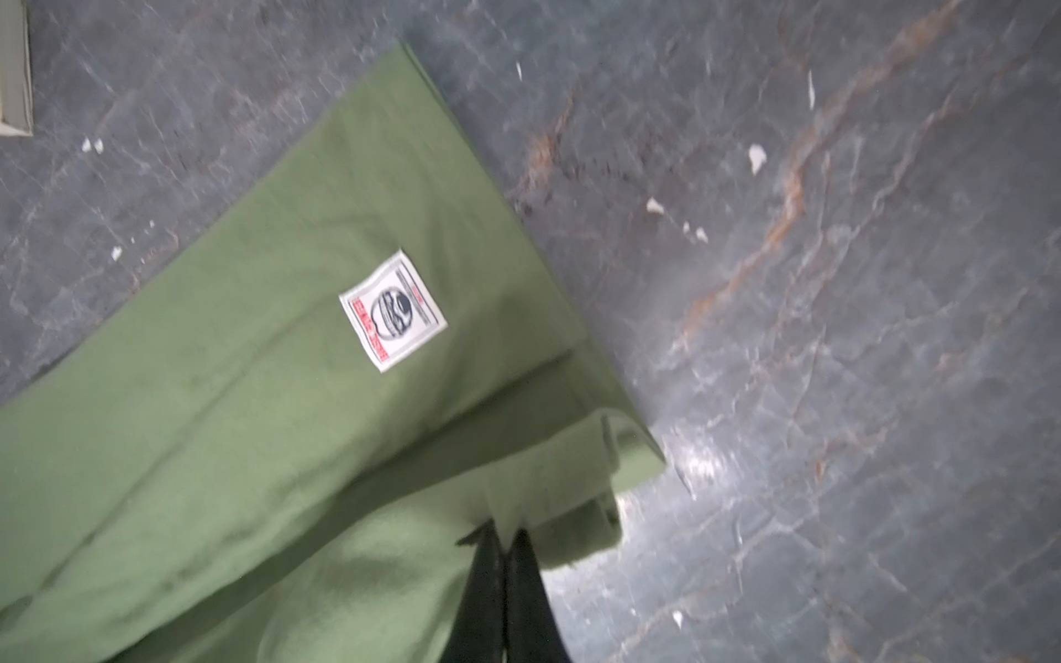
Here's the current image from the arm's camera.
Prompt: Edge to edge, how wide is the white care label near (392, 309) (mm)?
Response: Approximately 41mm.

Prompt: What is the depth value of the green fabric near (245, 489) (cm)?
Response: Approximately 18.6cm.

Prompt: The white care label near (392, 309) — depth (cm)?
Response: Approximately 18.3cm.

